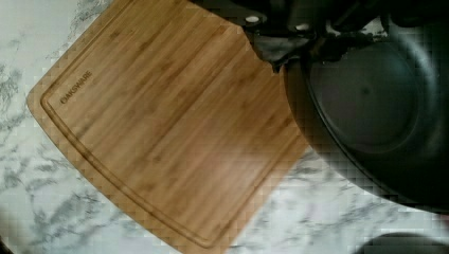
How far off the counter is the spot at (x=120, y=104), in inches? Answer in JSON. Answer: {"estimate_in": 0.8}
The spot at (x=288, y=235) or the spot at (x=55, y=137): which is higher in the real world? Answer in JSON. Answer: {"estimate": "spot at (x=55, y=137)"}
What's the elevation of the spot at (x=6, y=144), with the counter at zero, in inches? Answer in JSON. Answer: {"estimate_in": 0.0}
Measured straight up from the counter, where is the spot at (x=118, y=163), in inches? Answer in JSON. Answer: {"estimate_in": 0.8}
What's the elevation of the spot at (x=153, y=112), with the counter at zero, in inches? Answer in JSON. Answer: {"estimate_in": 0.8}
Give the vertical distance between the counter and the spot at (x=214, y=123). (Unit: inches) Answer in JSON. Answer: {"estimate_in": 0.7}
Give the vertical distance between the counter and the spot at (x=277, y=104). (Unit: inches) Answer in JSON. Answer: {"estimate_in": 0.7}
